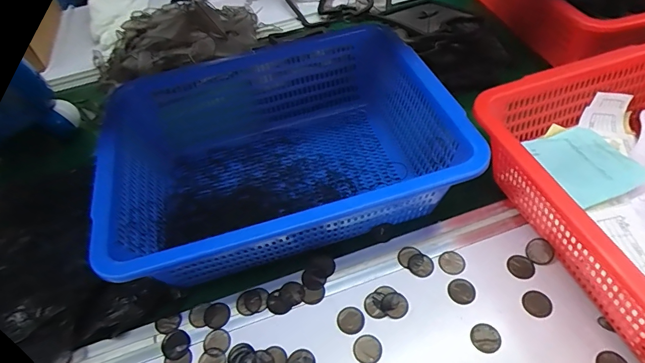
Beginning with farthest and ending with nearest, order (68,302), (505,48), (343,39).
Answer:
(505,48), (343,39), (68,302)

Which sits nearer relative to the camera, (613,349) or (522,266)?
(613,349)

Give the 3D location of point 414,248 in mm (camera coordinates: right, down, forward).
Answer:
(105, 77, 452)

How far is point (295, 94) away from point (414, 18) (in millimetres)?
307

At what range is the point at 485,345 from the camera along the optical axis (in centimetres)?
38.4

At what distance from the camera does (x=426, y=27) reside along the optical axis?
69.9cm

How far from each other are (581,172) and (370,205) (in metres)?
0.261

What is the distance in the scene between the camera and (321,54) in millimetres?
559

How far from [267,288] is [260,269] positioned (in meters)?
0.023

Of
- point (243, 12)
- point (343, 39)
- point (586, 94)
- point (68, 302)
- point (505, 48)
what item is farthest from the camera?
point (243, 12)

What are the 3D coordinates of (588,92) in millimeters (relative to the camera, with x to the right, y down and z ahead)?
(315, -105, 471)

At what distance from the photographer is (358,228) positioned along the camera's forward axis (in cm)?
44.1

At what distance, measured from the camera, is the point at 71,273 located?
443 mm

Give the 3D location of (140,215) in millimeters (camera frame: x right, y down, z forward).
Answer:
(-194, 36, 425)

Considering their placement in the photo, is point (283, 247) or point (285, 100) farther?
point (285, 100)

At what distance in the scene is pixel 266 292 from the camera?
0.436m

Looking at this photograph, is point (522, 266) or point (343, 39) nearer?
point (522, 266)

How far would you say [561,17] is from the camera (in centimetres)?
53.1

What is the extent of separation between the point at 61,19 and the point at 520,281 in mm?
834

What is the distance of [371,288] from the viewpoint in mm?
428

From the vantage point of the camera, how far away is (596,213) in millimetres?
412

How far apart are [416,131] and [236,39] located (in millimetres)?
388

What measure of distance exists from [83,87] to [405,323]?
0.622m
